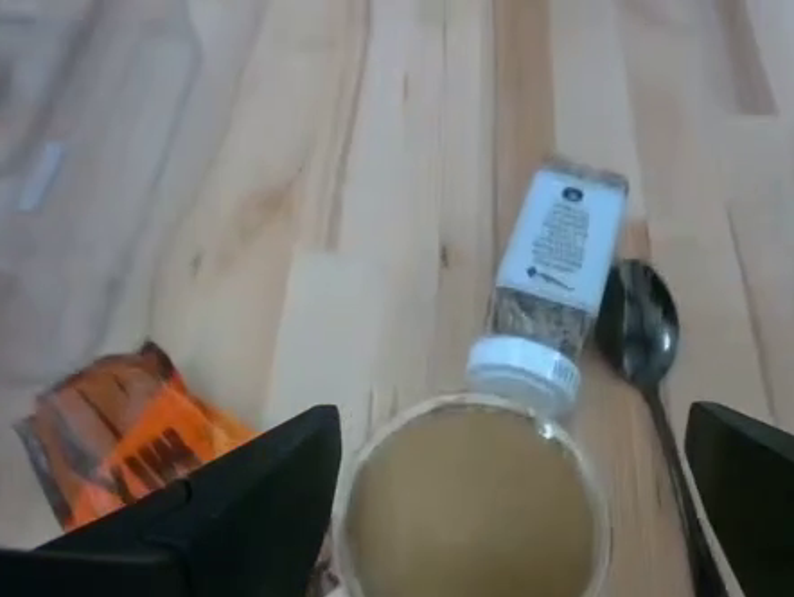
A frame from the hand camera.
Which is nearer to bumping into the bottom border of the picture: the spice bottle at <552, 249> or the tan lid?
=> the tan lid
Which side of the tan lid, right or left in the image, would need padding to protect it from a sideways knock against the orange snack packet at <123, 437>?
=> left
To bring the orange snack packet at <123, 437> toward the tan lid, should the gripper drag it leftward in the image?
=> no
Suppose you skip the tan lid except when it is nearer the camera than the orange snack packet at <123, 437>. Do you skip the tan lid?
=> no
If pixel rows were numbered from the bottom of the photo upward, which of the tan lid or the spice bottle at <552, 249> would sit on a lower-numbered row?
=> the tan lid
